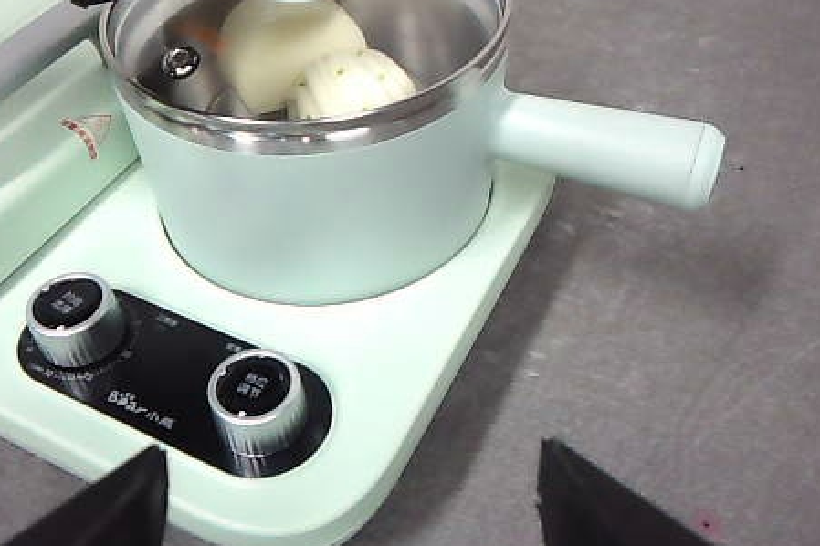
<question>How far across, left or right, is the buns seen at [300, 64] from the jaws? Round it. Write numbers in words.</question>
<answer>Left two centimetres.</answer>
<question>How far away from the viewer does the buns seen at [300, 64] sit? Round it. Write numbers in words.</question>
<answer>Thirty-five centimetres.</answer>
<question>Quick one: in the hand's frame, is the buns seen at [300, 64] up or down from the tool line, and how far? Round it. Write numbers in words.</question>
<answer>Up three centimetres.</answer>
